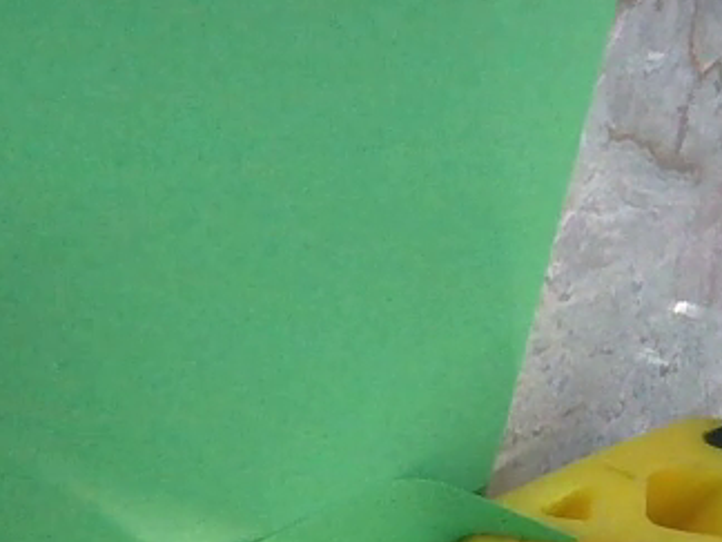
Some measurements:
Of the surface at 698,496 and the surface at 611,413, nearest the camera position is the surface at 698,496.
Of the surface at 188,221 and the surface at 322,415, nearest the camera position is the surface at 188,221.
Of the surface at 442,431 and the surface at 317,264, nearest the camera position is the surface at 317,264.
